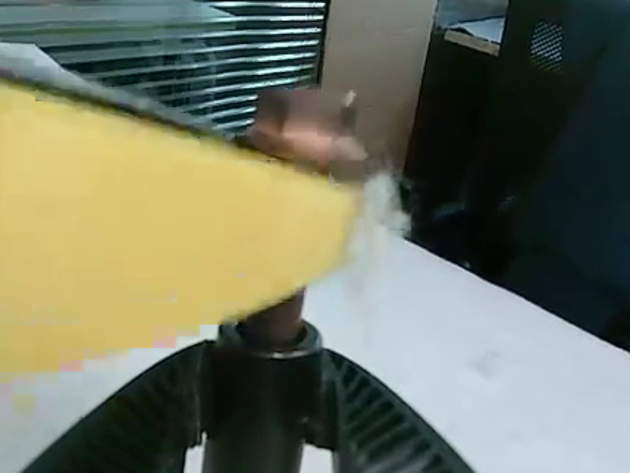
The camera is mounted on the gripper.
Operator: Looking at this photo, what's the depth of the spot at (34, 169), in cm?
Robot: 6.4
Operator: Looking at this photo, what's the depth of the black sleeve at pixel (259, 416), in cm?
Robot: 11.7
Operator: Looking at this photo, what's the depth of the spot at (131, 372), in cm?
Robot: 31.7
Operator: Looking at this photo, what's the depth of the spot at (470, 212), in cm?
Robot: 67.4
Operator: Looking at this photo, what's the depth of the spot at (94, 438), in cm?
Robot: 9.7
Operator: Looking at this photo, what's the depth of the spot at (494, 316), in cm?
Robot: 45.0
